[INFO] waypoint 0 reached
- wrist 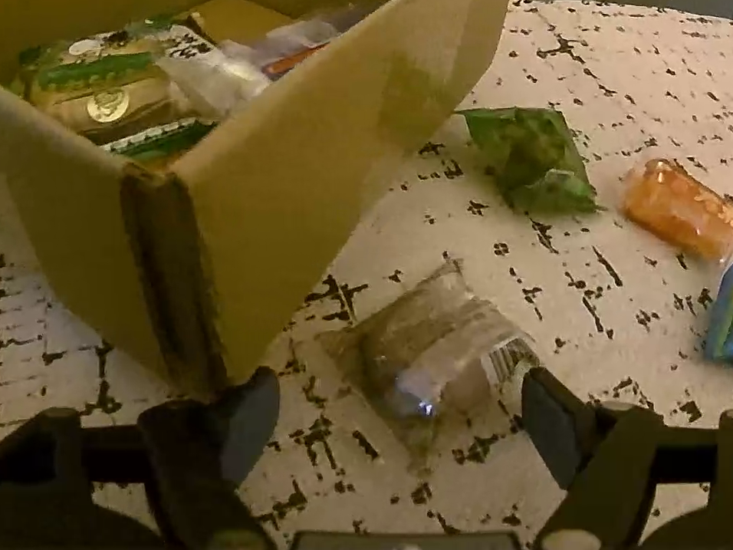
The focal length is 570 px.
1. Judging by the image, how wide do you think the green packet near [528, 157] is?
0.035 m
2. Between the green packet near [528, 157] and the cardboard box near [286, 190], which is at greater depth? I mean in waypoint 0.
The green packet
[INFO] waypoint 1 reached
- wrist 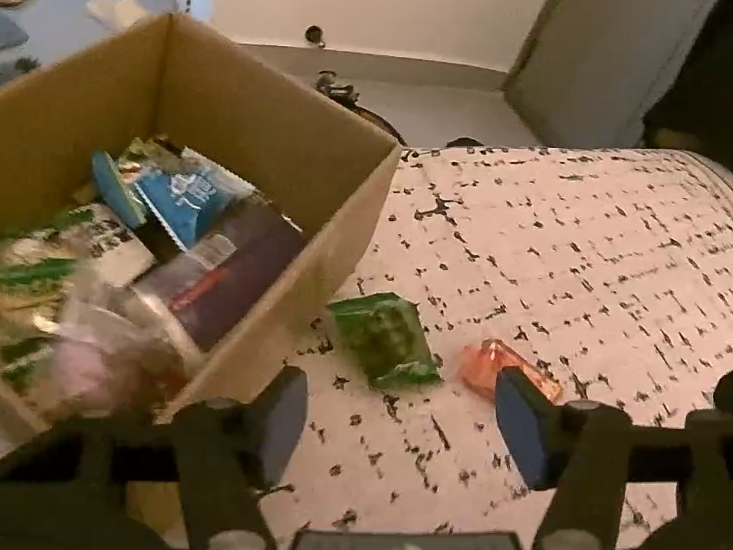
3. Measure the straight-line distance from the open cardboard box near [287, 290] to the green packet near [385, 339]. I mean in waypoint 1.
0.088 m
